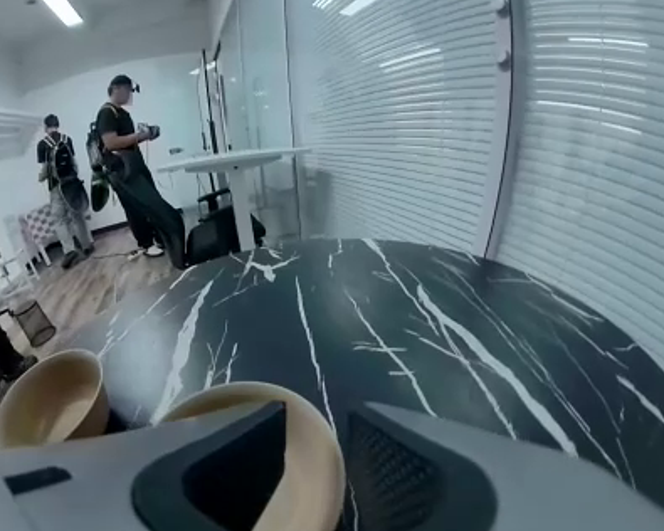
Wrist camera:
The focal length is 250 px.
Question: What depth would a depth sensor at the camera report for point (x=276, y=120) (centimeters)?
Answer: Roughly 145 cm

Question: Next, the distance between point (x=268, y=68) and point (x=158, y=214). Use centimeters.
Answer: Roughly 114 cm

Question: Length of the straight line joining point (x=147, y=71) and point (x=279, y=126) (centimeters)?
Answer: Roughly 361 cm

Question: Is point (x=158, y=214) further back in the scene than point (x=279, y=126)?
Answer: No

Question: I want to know how far point (x=395, y=385) is from point (x=276, y=120). Use centimeters.
Answer: Roughly 165 cm

Question: Depth estimate for point (x=268, y=68), please. Use centimeters.
Answer: Roughly 136 cm

Question: Where along the depth axis is point (x=506, y=427), counting from the camera (centimeters)?
Answer: Roughly 16 cm

Question: distance camera point (x=395, y=385)
Use centimeters.
Answer: Roughly 21 cm

